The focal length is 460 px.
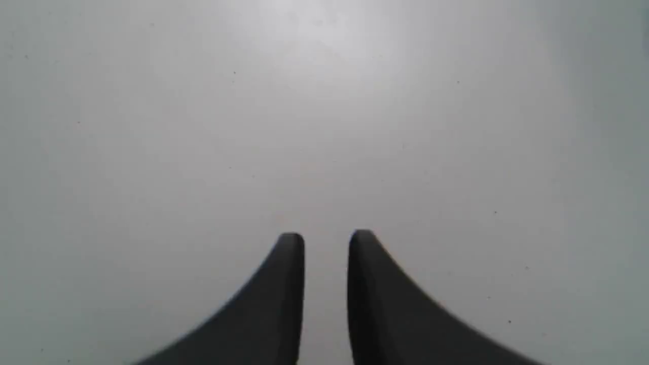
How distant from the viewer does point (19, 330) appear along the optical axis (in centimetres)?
22.3

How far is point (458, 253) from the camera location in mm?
237

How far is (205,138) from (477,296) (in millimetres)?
161

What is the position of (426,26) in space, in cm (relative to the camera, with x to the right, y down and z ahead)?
(5.7, -6.9, 24.3)

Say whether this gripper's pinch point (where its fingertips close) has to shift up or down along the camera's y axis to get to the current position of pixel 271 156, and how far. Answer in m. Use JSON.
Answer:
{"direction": "up", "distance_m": 0.029}

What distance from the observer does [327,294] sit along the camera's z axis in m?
0.232

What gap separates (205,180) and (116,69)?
72mm

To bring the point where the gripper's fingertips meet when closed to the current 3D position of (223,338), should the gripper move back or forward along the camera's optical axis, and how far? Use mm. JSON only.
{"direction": "back", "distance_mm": 54}

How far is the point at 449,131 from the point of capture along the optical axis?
0.240 meters

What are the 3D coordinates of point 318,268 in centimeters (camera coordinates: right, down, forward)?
(-0.1, 5.7, 23.3)

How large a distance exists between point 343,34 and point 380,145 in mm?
61

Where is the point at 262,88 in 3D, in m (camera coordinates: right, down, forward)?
(-0.029, -0.035, 0.236)

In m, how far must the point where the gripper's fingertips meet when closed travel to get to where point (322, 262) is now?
0.114

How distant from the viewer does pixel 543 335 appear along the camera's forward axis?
0.237 meters

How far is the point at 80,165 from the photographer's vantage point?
9.02 inches

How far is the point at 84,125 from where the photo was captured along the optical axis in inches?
9.07

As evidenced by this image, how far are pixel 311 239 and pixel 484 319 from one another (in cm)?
9.8

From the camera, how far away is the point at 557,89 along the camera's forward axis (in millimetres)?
244

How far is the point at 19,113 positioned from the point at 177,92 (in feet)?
0.255

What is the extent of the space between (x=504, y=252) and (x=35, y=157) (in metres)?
0.242

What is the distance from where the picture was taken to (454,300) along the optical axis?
0.772 feet

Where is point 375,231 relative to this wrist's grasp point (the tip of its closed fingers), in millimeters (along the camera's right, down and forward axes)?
(27, 10, 114)
